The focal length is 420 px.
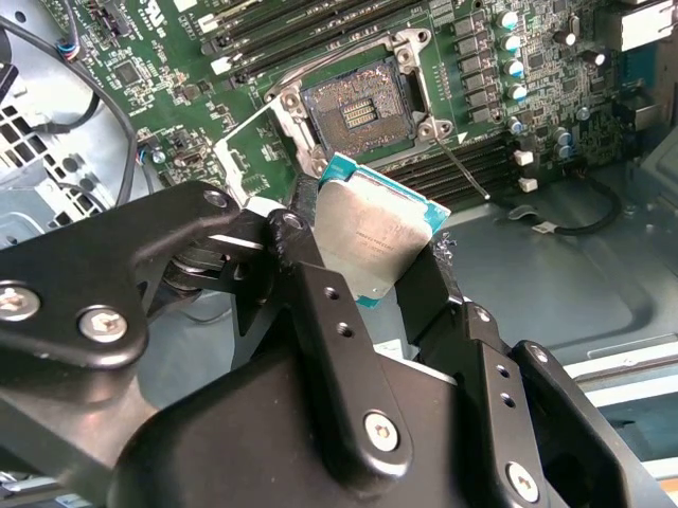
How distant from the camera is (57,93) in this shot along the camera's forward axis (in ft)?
0.871

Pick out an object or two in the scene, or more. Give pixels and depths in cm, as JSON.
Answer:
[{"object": "thin lever", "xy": [474, 181], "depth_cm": 28.7}]

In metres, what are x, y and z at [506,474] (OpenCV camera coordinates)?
(0.027, 0.036, 0.067)

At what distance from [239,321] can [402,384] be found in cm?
4.9

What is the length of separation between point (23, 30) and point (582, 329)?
32.6 centimetres

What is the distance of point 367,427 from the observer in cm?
6.3

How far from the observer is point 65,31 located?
9.32 inches

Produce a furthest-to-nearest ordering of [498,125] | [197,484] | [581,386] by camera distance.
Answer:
[498,125] > [581,386] > [197,484]

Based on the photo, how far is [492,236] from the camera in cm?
27.4

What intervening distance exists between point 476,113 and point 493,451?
22.6 centimetres

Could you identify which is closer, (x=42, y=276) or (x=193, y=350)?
(x=42, y=276)

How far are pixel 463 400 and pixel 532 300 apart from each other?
156mm

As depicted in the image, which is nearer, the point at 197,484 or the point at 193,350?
the point at 197,484

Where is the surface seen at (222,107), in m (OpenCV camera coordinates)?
(-0.071, -0.089, 0.259)

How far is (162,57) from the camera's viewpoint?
24.3 cm

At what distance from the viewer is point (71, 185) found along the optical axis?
0.279m

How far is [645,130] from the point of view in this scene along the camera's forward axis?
0.798 ft

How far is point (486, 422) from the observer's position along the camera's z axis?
0.076 meters
